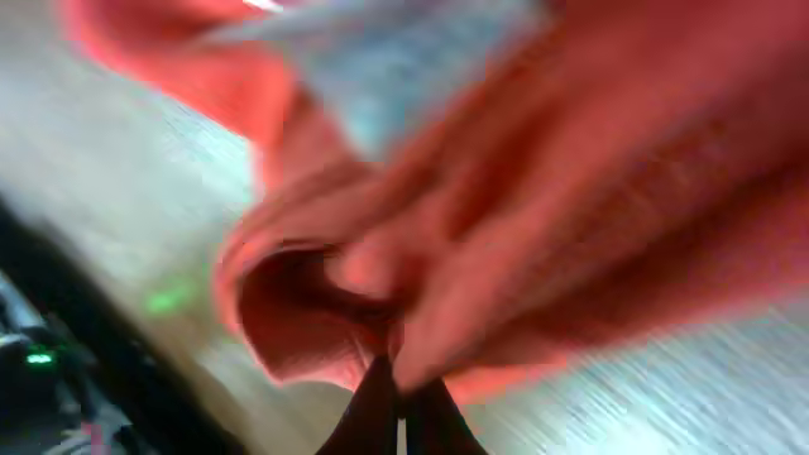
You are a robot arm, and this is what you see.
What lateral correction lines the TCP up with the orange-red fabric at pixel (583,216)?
From here, 4.3 cm to the right.
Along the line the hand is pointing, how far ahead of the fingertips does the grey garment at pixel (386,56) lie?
About 4.6 cm, forward only.
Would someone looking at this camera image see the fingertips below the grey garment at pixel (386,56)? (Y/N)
Y.
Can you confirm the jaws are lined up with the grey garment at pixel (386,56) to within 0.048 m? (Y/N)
N
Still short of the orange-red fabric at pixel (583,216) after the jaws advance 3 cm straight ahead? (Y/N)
N
